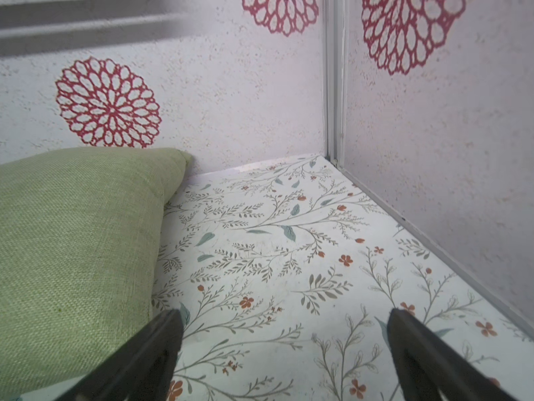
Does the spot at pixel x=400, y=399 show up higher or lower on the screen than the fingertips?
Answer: lower
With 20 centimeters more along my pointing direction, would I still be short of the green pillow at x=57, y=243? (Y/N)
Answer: N
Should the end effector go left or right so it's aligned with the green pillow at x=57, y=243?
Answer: left
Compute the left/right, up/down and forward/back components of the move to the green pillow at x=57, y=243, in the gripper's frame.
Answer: 19.6 centimeters to the left; 3.1 centimeters down; 9.1 centimeters forward
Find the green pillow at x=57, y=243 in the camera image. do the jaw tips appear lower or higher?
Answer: lower
